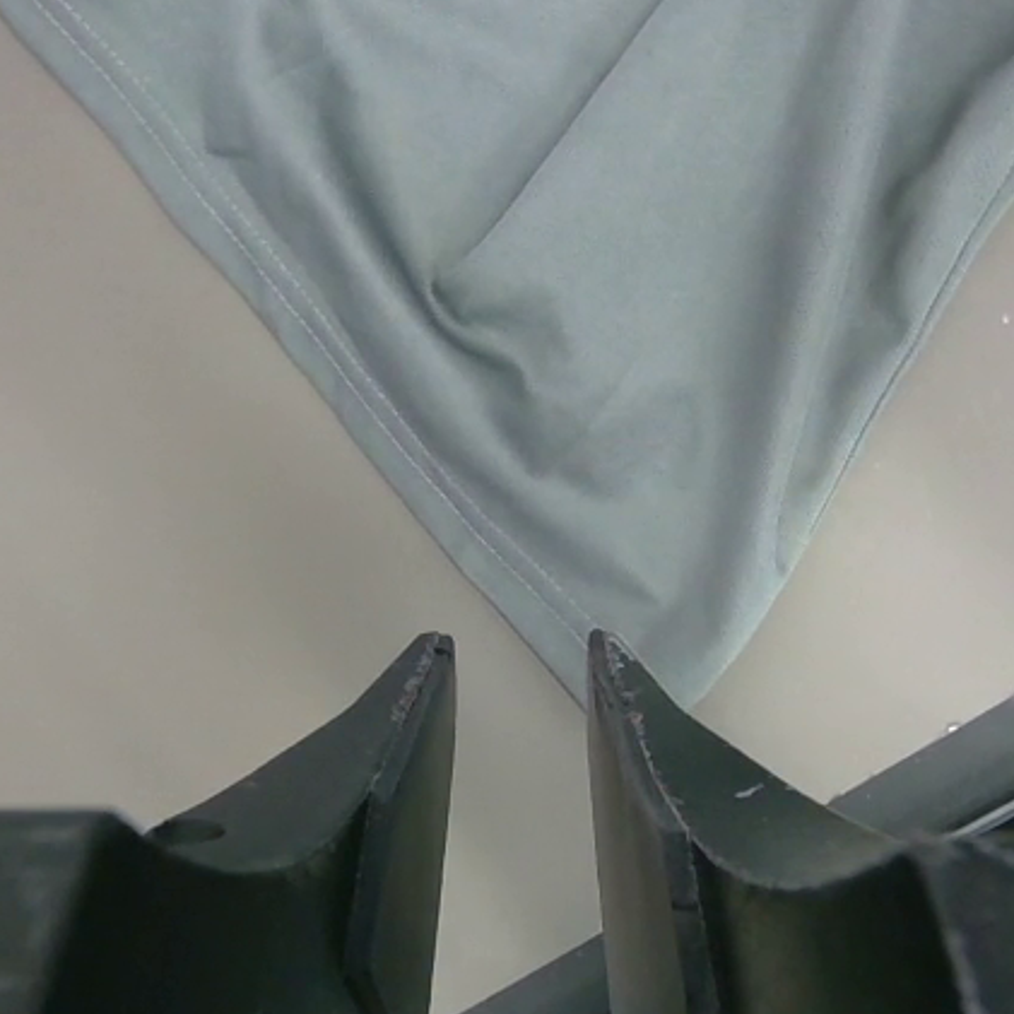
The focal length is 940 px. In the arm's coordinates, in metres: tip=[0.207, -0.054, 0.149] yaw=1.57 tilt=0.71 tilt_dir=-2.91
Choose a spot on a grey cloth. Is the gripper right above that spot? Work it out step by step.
Grey cloth: pixel (603, 232)
Where the gripper would land: (612, 519)
Gap right in the image: about -0.002 m
Gap up in the image: about 0.082 m
Image right, in the arm's axes = (cos(yaw), sin(yaw)) = (cos(1.57), sin(1.57)) = (0.001, 1.000)
Image up, in the arm's axes = (-sin(yaw), cos(yaw)) = (-1.000, 0.001)
Move = gap right * image right + gap up * image up = -0.002 * (0.001, 1.000) + 0.082 * (-1.000, 0.001) = (-0.082, -0.002) m
New position = tip + move = (0.207, -0.054) + (-0.082, -0.002) = (0.125, -0.056) m
Distance to move = sqrt((-0.082)^2 + (-0.002)^2) = 0.082 m
Lined up (within 0.02 m)? 0.082 >= 0.02, so no
